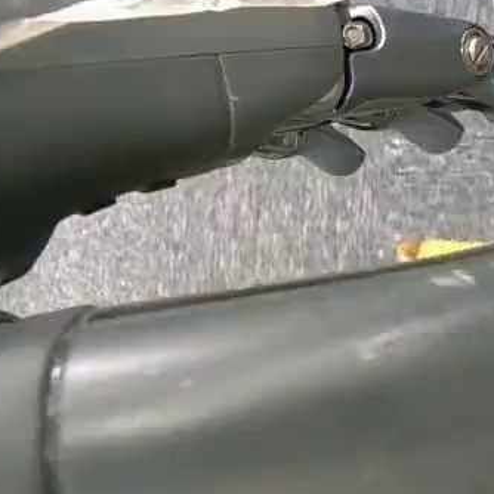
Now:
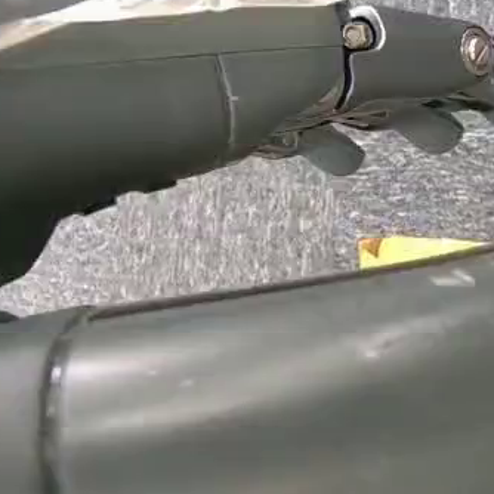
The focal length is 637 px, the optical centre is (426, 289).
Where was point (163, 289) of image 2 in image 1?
[199, 287]
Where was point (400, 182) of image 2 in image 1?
[440, 184]
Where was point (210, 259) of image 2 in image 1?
[246, 258]
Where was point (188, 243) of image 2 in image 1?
[224, 241]
